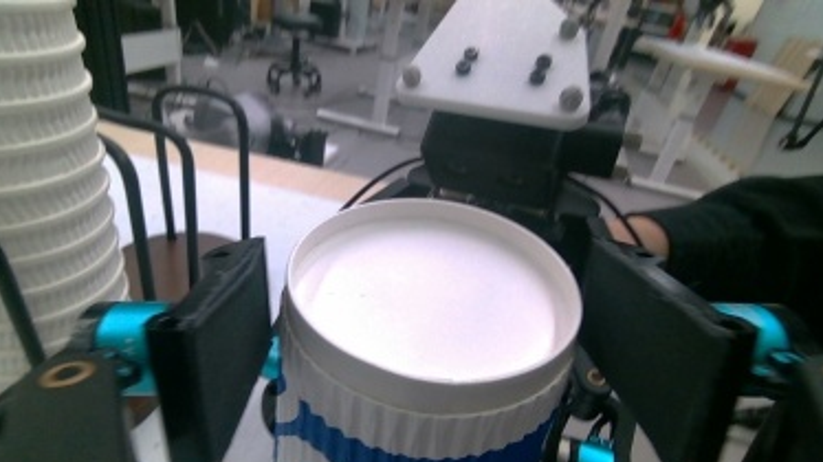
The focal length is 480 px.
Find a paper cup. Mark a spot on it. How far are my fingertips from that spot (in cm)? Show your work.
Where the fingertips would meet: at (427, 290), depth ≈ 11.2 cm
Paper cup: at (432, 300), depth ≈ 9.0 cm
Forward = object depth - fingertip depth = 9.0 - 11.2 = -2.2 cm
Right of the fingertips ≈ -0.1 cm
Down from the fingertips ≈ 0.1 cm
Total distance = √(forward² + right² + down²) = √((-2.2)² + (-0.1)² + 0.1²) = 2.2 cm
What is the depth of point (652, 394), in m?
0.079
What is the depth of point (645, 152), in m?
3.064
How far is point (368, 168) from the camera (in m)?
2.218
